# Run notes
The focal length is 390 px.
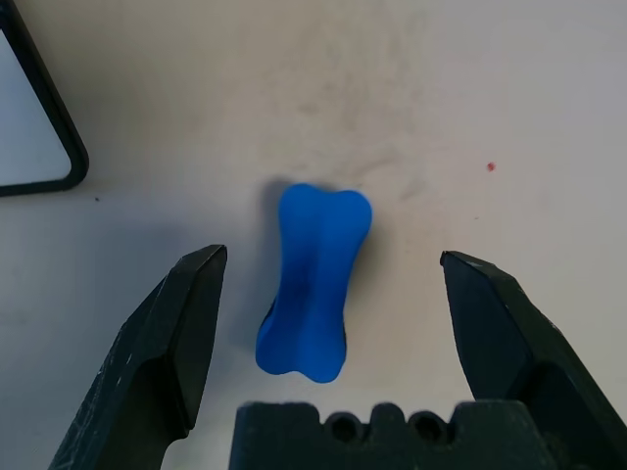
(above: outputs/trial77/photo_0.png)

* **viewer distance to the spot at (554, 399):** 74 mm.
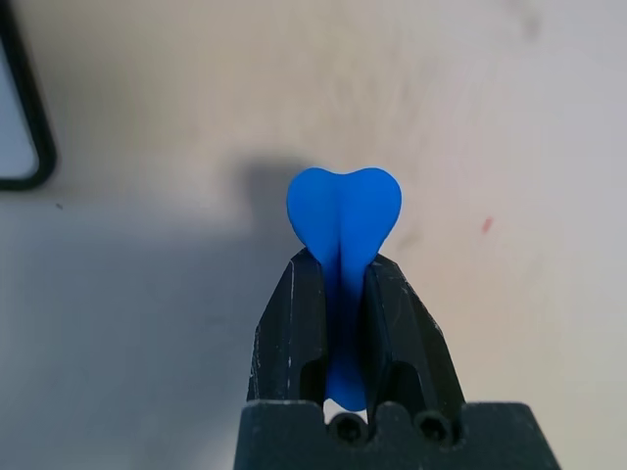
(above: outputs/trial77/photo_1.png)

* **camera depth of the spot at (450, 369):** 78 mm.
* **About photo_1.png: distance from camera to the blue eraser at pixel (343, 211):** 106 mm.
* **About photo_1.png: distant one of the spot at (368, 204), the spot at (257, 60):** The spot at (257, 60).
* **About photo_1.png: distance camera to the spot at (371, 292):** 97 mm.
